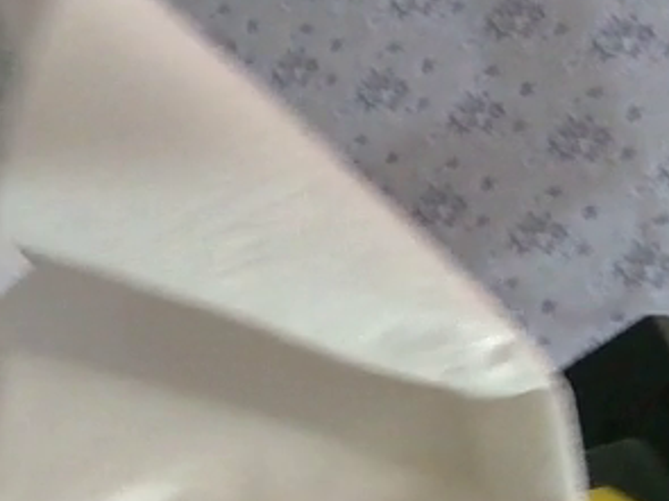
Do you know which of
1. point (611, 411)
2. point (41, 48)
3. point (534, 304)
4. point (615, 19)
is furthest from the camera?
point (534, 304)

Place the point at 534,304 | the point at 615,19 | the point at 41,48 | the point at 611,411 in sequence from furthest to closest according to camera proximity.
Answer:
the point at 534,304, the point at 615,19, the point at 611,411, the point at 41,48

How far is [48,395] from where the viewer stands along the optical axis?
0.344 ft

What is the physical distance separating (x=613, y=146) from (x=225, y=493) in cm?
70.8

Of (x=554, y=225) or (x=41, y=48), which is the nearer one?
(x=41, y=48)

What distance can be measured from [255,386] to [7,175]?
0.141 ft

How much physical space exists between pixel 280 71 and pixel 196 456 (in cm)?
76.2

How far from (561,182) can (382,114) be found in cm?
16.6

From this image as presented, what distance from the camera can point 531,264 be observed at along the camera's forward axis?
2.624 ft

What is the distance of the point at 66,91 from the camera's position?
9.9 cm

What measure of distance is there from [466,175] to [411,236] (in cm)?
70.7

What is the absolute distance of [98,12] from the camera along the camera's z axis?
0.101 metres

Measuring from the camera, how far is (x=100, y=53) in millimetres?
100

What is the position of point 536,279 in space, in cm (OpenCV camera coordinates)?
(17.1, 2.4, 80.0)

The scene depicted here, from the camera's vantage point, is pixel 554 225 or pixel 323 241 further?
pixel 554 225

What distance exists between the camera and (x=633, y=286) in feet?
2.552

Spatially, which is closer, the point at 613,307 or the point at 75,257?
the point at 75,257

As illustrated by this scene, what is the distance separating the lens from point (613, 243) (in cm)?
77.7

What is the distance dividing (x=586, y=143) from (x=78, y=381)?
713 millimetres

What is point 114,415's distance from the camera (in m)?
0.107

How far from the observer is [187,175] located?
102 millimetres

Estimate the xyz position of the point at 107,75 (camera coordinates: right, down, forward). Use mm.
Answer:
(-26, -20, 100)

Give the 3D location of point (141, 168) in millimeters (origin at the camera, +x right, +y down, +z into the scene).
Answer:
(-22, -9, 101)
